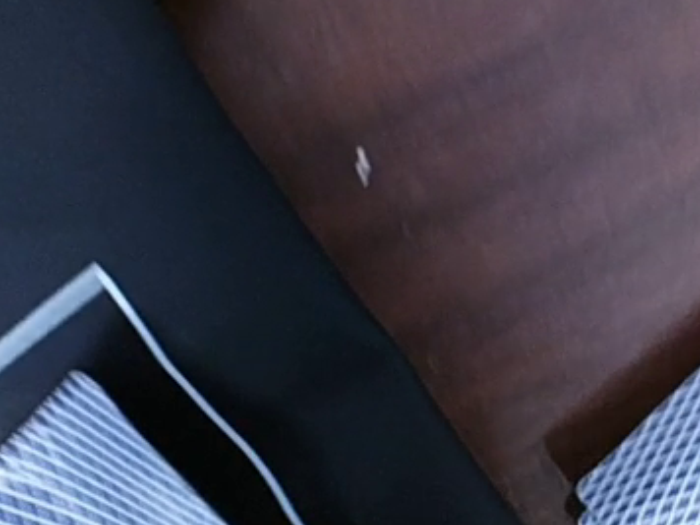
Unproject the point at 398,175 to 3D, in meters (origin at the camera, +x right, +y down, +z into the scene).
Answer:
(0.008, -0.014, 0.108)

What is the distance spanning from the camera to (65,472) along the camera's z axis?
10.2 cm

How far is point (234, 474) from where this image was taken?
0.338 feet

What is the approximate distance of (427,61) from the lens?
10.6cm

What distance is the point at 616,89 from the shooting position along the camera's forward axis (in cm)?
10.6

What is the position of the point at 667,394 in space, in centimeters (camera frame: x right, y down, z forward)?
(5.7, 2.5, 11.0)

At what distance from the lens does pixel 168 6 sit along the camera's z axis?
10.7cm

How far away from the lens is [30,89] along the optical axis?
0.095 m

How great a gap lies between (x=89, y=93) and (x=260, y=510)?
0.070 m

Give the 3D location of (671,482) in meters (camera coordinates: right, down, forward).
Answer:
(0.058, 0.041, 0.108)

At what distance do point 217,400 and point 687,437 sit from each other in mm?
80

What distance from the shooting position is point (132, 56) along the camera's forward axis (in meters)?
0.092

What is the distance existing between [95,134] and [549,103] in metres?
0.073

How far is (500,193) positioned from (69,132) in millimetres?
70

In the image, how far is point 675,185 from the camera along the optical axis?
0.107 meters

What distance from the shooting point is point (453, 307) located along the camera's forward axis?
11.0 cm

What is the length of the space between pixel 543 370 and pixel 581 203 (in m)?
0.029

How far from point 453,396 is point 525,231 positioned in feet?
0.100
